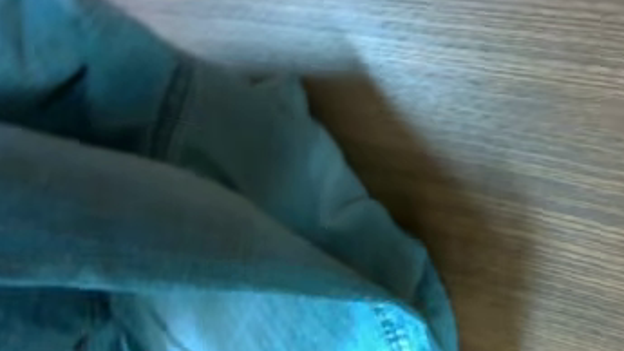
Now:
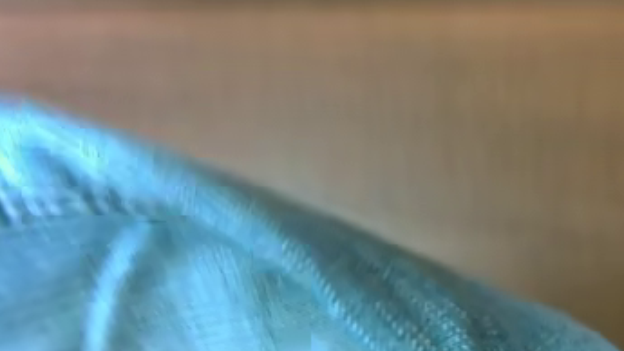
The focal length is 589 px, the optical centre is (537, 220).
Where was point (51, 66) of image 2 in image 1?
out of view
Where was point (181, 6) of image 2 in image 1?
out of view
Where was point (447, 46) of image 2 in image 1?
out of view
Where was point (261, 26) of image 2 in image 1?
out of view
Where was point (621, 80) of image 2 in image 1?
out of view
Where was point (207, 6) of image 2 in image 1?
out of view
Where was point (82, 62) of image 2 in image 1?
out of view
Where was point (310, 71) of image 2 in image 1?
out of view
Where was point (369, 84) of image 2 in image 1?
out of view
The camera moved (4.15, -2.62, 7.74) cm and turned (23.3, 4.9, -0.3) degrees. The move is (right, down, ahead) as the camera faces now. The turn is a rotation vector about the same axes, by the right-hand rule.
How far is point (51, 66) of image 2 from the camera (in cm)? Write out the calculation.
Match in image 1: out of view, so can't triangulate
Depth by eye ~ 28.3 cm
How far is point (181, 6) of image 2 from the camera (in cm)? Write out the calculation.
Match in image 1: out of view, so can't triangulate
Depth by eye ~ 27.7 cm
